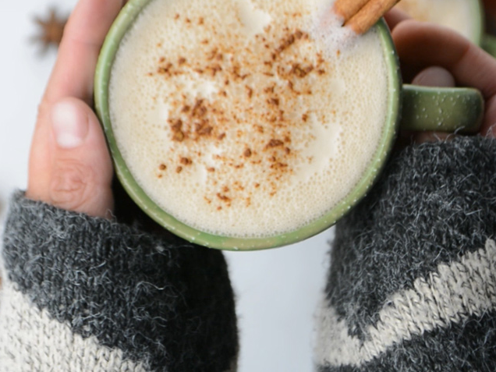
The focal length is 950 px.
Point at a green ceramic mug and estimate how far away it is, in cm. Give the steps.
Location: (395, 118)
Endpoints: (97, 73), (479, 126)
Size in pixels = sqrt((479 - 97)^2 + (126 - 73)^2) = 386 px
Real size ≈ 12.4 cm
Depth = focal length * real size / size in pixels = 950 * 12.4 / 386 = 30.5 cm
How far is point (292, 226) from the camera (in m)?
0.309
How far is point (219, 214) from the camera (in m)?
0.308
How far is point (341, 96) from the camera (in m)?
0.308
